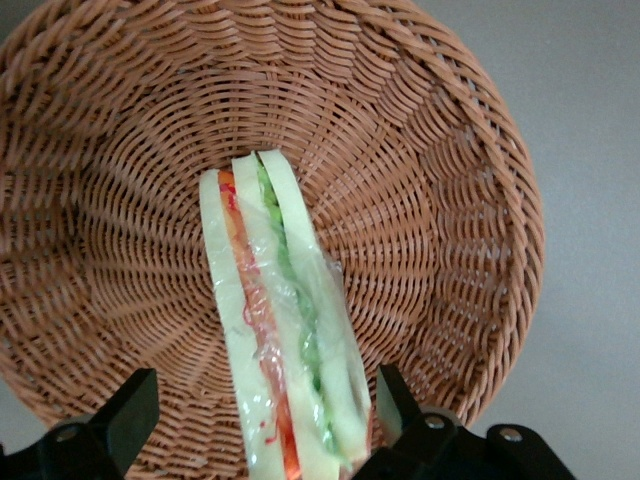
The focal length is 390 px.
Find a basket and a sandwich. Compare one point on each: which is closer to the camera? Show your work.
Basket: pixel (440, 201), depth ≈ 21.9 cm
Sandwich: pixel (284, 330), depth ≈ 15.2 cm
Compare the depths: 15.2 < 21.9
Closer: sandwich
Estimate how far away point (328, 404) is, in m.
0.14
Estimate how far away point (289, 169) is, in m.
0.19
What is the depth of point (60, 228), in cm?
22.2
